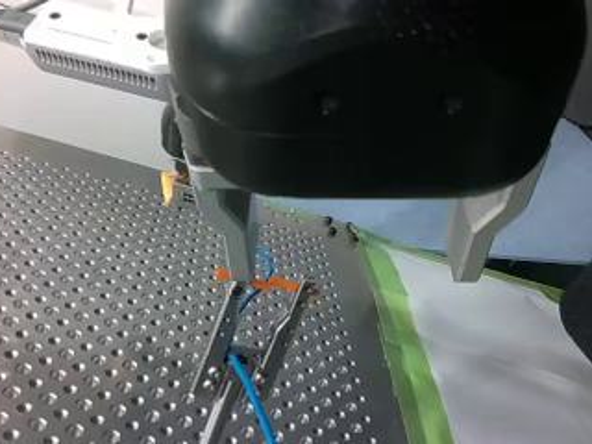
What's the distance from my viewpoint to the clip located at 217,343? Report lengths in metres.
0.217 metres
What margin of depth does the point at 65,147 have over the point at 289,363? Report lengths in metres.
0.207 metres
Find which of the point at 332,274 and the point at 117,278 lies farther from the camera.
the point at 332,274
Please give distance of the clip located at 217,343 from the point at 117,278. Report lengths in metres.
0.263 metres
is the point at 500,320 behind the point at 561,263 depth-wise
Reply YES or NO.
NO
